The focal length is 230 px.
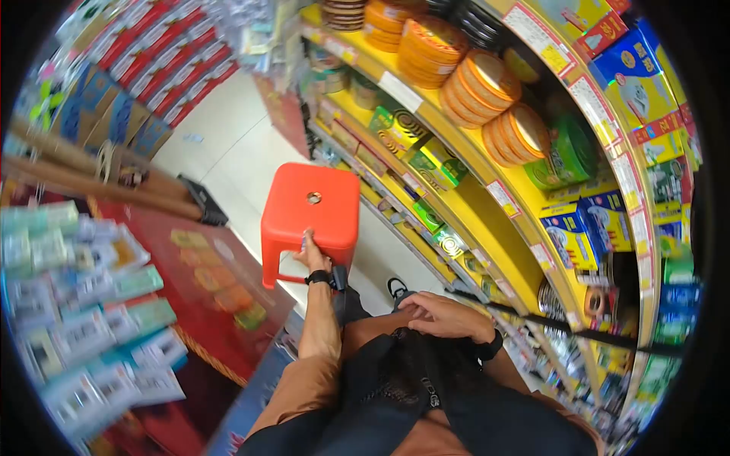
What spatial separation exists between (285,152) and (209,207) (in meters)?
0.563

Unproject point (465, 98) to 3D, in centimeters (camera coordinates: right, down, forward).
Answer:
(18.3, -20.2, 30.3)

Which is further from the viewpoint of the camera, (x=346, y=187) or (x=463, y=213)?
(x=346, y=187)

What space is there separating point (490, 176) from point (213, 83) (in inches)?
68.85

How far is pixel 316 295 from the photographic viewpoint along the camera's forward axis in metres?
0.496

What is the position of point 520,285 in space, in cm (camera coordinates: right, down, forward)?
(57.9, 21.2, 62.7)

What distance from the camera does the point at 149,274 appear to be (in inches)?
14.39

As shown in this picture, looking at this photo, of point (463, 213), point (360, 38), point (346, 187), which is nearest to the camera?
point (360, 38)

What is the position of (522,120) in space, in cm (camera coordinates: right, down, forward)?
(29.3, -17.7, 29.0)

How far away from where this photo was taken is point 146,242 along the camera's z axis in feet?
1.686

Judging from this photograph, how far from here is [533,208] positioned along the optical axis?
38.5cm

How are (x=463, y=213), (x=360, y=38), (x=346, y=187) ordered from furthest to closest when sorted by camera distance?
(x=346, y=187)
(x=463, y=213)
(x=360, y=38)

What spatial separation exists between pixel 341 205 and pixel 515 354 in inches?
61.05

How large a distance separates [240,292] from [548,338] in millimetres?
1280

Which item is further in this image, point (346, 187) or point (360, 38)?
point (346, 187)

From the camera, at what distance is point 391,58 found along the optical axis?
0.366 meters

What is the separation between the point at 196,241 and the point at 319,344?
0.697 meters

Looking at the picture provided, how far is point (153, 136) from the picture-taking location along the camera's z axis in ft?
3.346

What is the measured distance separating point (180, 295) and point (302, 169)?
53.8 centimetres

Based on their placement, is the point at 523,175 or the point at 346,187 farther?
the point at 346,187

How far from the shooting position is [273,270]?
0.797 m

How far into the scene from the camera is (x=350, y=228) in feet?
2.219

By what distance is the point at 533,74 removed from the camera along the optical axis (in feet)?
1.143
